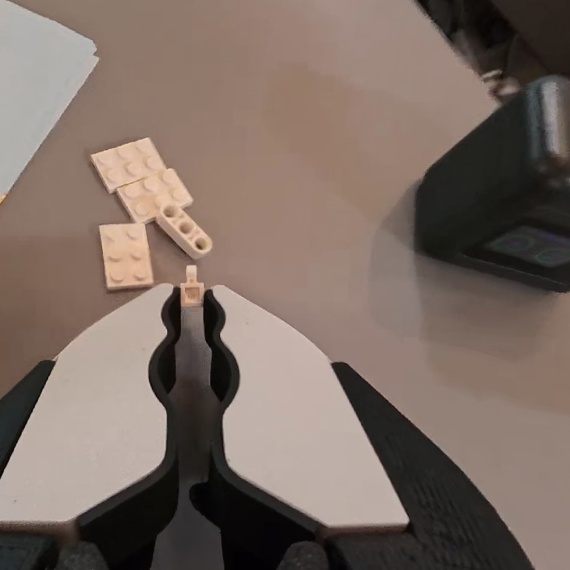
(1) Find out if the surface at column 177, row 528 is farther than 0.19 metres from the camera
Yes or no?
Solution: no
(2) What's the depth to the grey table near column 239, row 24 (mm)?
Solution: 215
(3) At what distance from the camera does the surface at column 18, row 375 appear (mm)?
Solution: 121
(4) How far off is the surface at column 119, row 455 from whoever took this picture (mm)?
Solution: 68
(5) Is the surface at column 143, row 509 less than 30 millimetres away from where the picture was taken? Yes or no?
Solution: no
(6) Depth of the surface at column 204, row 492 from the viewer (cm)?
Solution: 13.2
